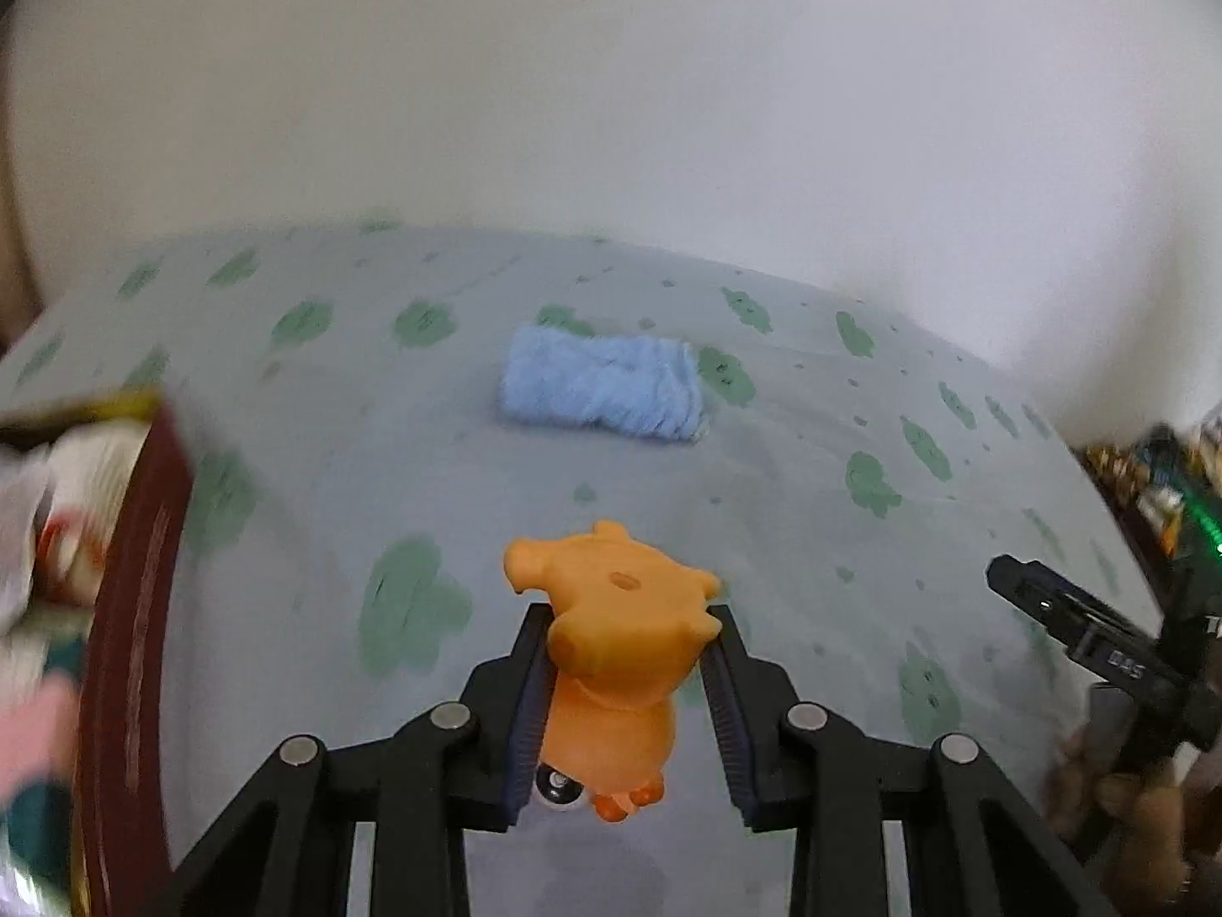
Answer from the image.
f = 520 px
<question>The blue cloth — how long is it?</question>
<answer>About 11.3 cm</answer>
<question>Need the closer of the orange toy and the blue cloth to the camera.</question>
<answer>The orange toy</answer>
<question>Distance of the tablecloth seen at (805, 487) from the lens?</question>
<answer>About 28.8 cm</answer>
